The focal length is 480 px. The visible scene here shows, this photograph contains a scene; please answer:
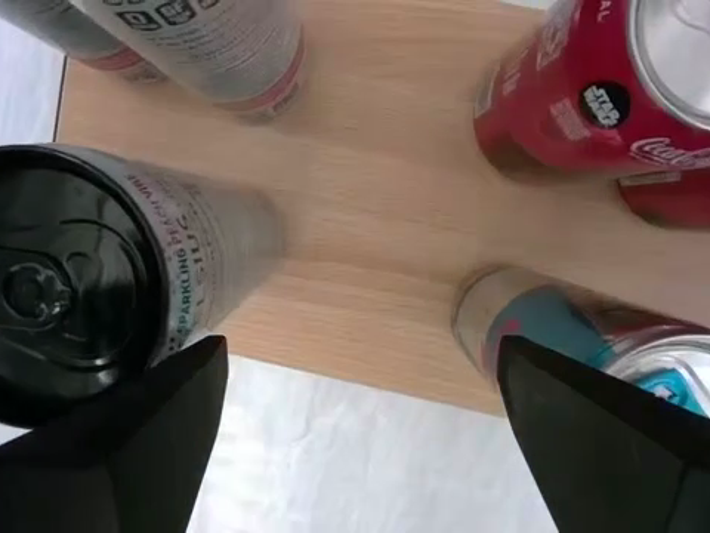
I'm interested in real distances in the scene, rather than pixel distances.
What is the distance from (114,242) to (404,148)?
170mm

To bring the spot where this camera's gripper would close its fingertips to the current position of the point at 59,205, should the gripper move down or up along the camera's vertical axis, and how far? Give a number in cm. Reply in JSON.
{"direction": "up", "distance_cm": 3.2}

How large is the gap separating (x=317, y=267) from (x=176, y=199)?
13.8cm

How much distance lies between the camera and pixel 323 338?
242mm

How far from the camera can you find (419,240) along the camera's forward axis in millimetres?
239

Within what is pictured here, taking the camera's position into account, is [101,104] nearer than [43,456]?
No

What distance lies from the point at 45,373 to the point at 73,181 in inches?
1.55

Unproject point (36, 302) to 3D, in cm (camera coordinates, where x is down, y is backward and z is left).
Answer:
(0.7, -8.5, 6.0)

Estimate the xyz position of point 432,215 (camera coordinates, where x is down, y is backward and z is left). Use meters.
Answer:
(-0.025, -0.237, -0.037)

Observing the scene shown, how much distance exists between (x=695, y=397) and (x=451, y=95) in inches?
6.28

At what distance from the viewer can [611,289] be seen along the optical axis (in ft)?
0.798

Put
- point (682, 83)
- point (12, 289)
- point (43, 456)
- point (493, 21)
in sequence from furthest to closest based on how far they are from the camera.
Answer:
point (493, 21) → point (682, 83) → point (12, 289) → point (43, 456)

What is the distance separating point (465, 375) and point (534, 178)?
0.101 m

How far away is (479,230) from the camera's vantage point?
23.9cm

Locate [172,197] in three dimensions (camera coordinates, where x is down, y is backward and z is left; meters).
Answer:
(-0.015, -0.102, 0.040)

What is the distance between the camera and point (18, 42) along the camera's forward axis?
0.879ft

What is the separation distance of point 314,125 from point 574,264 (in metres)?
0.143

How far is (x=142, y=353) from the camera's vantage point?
3.51 inches

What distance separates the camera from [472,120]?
0.233m

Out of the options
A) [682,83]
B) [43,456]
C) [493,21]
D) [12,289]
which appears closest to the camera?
[43,456]

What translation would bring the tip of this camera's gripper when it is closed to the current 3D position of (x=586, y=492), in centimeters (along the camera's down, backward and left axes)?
(1.6, 3.0, -3.6)

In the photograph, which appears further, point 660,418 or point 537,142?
point 537,142

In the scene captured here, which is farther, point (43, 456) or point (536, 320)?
point (536, 320)

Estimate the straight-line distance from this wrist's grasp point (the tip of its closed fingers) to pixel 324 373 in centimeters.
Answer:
14.1

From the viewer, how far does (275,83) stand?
7.04 inches

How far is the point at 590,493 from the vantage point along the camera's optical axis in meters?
0.078

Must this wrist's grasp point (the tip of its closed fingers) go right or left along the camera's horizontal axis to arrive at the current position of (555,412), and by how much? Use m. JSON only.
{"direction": "right", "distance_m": 0.034}
